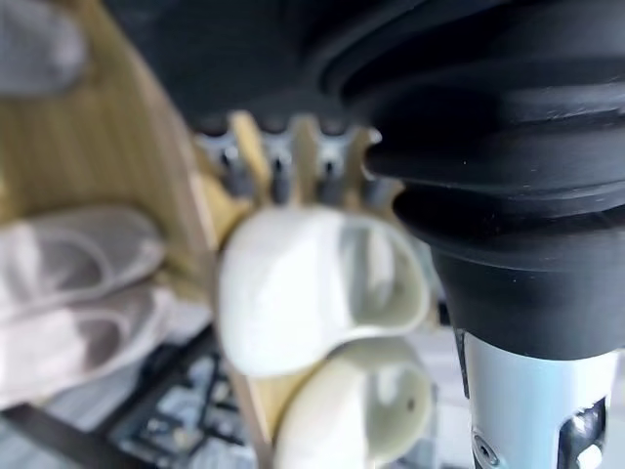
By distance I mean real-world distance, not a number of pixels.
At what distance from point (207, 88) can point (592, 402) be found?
14.1 cm

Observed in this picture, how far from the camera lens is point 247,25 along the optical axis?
6.4 centimetres

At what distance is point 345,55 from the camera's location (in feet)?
0.214

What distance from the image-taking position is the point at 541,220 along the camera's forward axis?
2.60 inches

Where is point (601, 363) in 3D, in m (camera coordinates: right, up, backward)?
(0.078, -0.031, -0.084)

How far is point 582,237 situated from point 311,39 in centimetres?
7.0

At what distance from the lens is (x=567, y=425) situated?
0.093 meters

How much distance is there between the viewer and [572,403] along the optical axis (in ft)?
0.292

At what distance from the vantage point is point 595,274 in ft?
0.226

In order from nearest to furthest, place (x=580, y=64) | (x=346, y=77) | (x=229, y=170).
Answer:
(x=580, y=64)
(x=346, y=77)
(x=229, y=170)

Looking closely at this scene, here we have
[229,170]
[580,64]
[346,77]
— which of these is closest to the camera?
[580,64]

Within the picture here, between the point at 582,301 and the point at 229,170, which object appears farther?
the point at 229,170

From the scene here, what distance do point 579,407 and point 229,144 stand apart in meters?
0.159

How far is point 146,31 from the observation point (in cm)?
6.8

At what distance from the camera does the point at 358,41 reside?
6.2 centimetres

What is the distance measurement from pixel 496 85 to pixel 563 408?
3.70 inches

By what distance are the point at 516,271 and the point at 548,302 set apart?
1.1 centimetres

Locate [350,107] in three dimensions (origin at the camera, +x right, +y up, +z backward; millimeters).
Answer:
(8, 35, -75)

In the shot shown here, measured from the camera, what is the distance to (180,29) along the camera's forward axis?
6.7 cm

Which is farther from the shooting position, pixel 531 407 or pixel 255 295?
pixel 255 295

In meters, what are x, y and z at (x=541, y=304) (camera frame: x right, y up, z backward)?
(0.056, -0.013, -0.077)

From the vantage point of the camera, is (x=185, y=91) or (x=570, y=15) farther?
(x=185, y=91)

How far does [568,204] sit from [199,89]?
9.2cm
